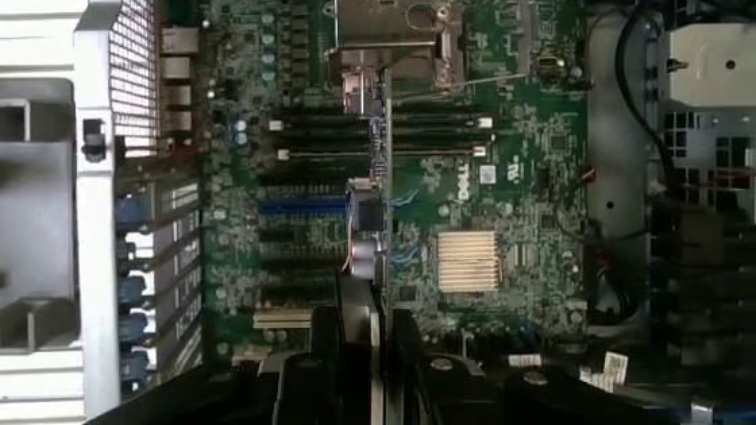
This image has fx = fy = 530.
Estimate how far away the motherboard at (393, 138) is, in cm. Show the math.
Actual span: about 28.5 cm
Opposite edges: (196, 145), (586, 133)
Span in pixels = sqrt((586 - 196)^2 + (145 - 133)^2) = 390 px
Depth = focal length * actual span / span in pixels = 530 * 28.5 / 390 = 38.7 cm
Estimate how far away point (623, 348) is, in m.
0.351
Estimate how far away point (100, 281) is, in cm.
23.9
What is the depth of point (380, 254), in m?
0.144
